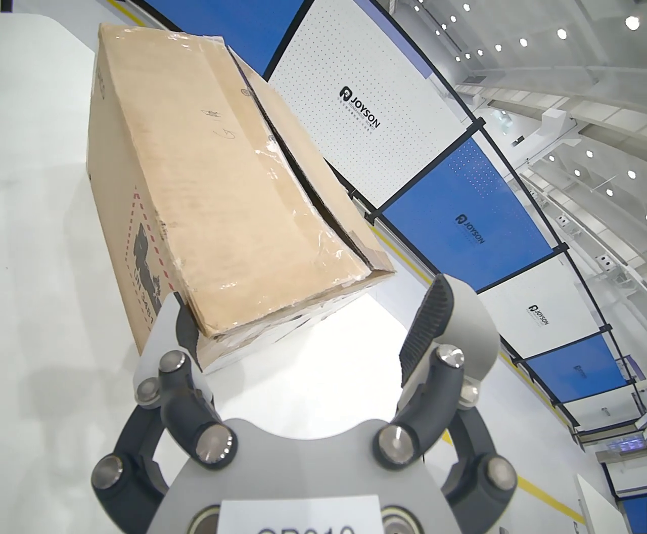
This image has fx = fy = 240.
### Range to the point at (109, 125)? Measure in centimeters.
approximately 21.0 centimeters

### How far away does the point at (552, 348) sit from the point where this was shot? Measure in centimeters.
approximately 290.2 centimeters

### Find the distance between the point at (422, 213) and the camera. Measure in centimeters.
approximately 240.8 centimeters

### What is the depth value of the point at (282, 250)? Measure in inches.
approximately 8.1 inches

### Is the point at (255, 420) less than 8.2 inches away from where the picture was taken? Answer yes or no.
no

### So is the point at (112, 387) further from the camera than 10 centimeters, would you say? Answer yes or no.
yes

